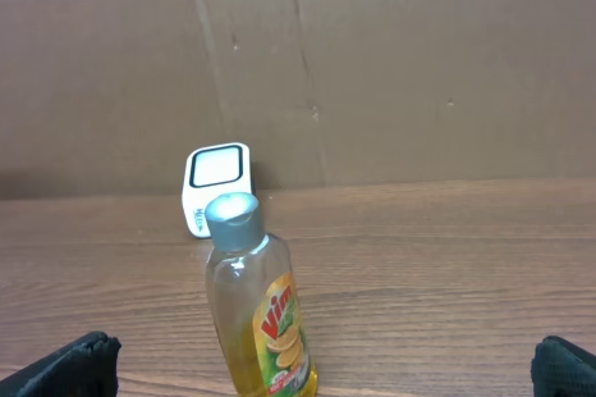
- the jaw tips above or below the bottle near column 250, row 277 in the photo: below
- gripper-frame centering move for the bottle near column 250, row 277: left 5.0 cm, down 6.7 cm
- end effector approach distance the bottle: 12.8 cm
